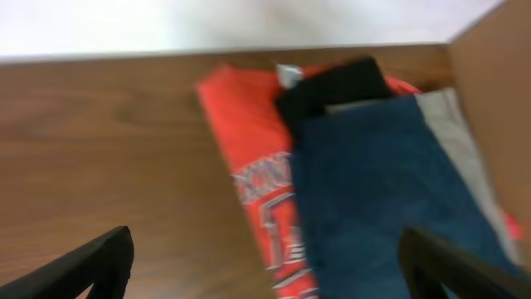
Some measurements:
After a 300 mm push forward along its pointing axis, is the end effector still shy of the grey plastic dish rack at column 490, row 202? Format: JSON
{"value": null}
